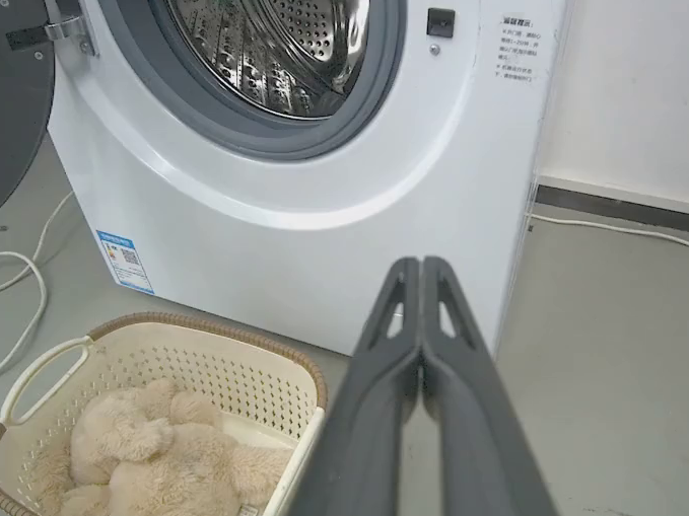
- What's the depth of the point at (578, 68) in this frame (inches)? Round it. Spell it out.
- thirty-two inches
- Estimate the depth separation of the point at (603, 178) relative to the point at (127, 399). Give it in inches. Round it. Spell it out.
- thirteen inches
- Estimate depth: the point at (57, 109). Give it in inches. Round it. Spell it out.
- twenty-five inches
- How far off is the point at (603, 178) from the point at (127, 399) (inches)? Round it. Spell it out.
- thirty-four inches
